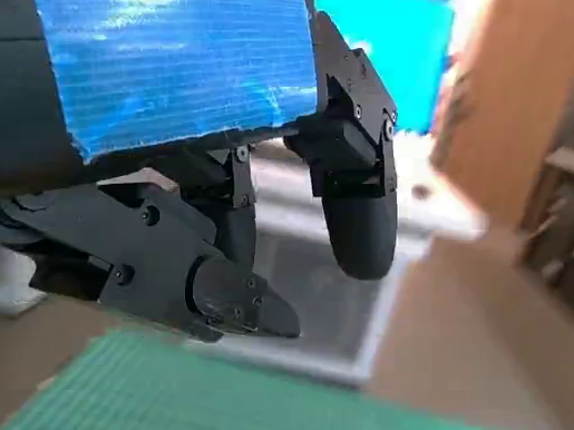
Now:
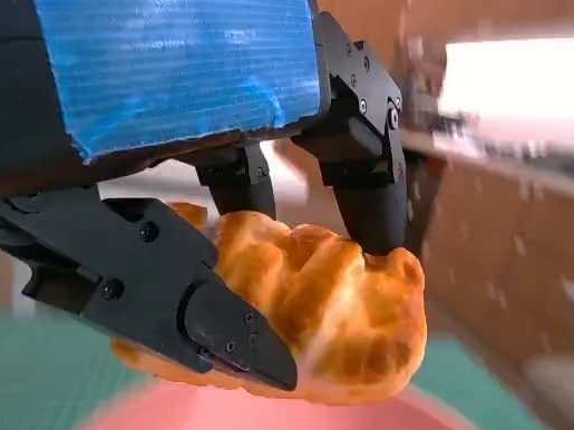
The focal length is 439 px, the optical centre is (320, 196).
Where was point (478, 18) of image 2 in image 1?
out of view
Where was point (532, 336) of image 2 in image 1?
out of view
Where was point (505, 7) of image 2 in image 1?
out of view
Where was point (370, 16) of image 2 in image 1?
[553, 24]
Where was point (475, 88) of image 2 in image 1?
out of view
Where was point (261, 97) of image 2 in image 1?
moved
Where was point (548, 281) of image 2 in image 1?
out of view
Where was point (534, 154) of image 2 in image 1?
out of view
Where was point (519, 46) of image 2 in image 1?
out of view
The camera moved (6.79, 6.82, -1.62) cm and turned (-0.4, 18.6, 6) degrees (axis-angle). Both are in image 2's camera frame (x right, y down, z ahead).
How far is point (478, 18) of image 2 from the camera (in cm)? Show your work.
In image 1: out of view, so can't triangulate
Estimated depth ≈ 262.1 cm
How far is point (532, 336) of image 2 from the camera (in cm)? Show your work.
In image 1: out of view, so can't triangulate
Estimated depth ≈ 192.2 cm
